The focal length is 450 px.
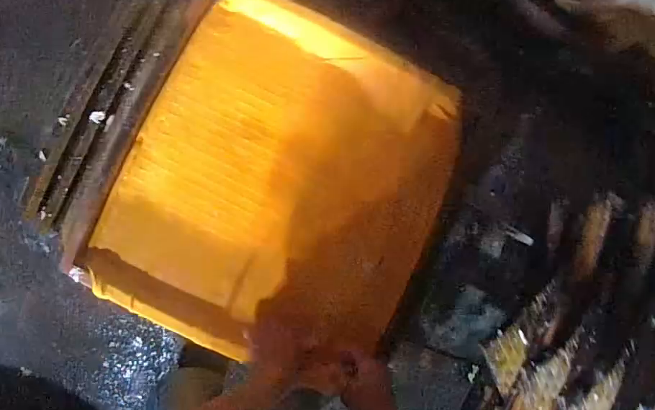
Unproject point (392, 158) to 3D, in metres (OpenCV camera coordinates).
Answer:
(0.111, -0.078, 0.745)

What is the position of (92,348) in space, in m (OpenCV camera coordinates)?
(-0.674, 0.438, 1.126)

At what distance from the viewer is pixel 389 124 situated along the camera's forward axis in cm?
74.1

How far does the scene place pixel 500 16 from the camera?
1214 millimetres

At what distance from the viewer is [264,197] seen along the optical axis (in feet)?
2.338

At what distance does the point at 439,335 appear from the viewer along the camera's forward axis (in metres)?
1.305

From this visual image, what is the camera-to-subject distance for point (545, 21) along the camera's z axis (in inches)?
45.79

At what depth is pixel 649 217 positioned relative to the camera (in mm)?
617

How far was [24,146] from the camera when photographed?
1.090 metres

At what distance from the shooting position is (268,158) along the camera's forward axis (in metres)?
0.714

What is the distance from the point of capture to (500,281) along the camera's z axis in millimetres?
1372

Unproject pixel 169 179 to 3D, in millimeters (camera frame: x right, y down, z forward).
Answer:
(-254, -39, 687)
